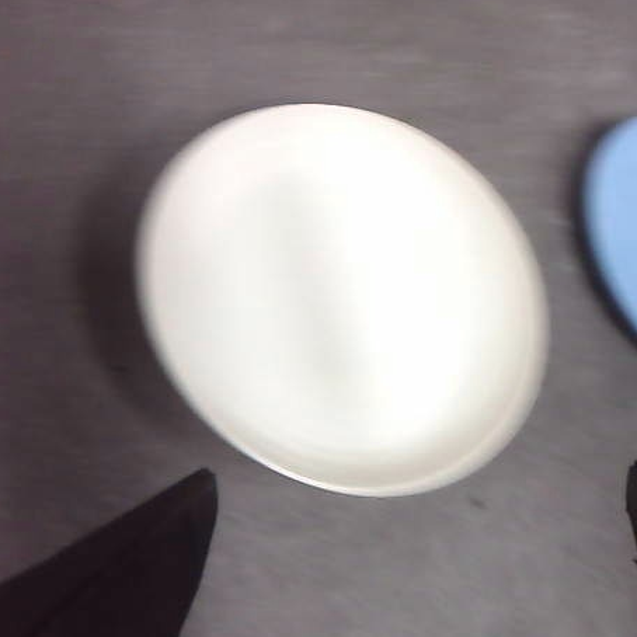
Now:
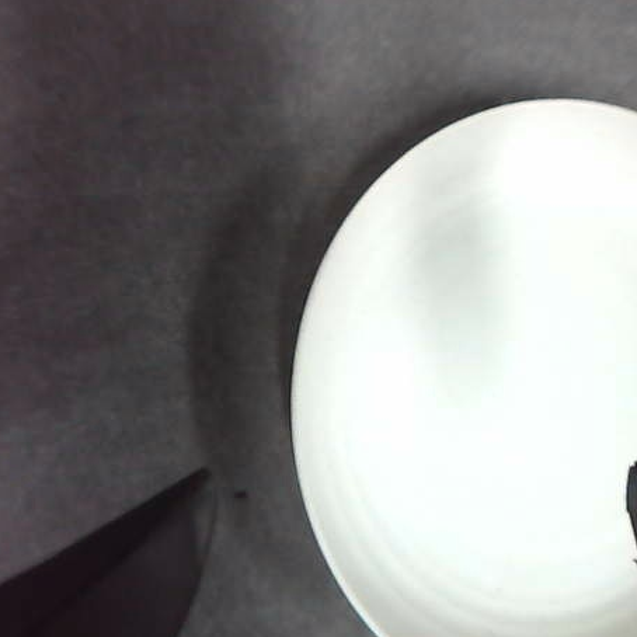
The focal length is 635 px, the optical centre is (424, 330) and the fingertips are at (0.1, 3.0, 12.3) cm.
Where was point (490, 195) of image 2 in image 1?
[293, 170]
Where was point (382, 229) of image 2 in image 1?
[213, 180]
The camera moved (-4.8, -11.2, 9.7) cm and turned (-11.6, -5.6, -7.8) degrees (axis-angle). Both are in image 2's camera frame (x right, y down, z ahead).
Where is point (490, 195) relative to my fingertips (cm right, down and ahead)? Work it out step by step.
In image 1: (293, 170)
Lens distortion: small
Corrected for the turn = (293, 170) rotated by (11.6, 5.6, 7.8) degrees = (382, 14)
Disparity in y = 14 − 195 = -181 px
Pixels from centre = 14 − 330 = -316 px
Depth = (focal length × move down − pixels from centre × move ahead) ÷ disparity = (635 × (-11.2) − (-316) × 9.7) ÷ (-181) = (-7112 − (-3065.2)) ÷ (-181) = -4046.8 ÷ (-181) = 22.4 cm
Right of the camera = (x − centre x) × depth ÷ focal length = (490 − 424) × 22.4 ÷ 635 = 2.3 cm
Down from the camera = (y − centre y) × depth ÷ focal length = (195 − 330) × 22.4 ÷ 635 = -4.8 cm
Offset = (right, down, depth) − fingertips = (2.3, -4.8, 22.4) − (0.1, 3.0, 12.3) = (2.2, -7.8, 10.1) cm
Between the fingers? no
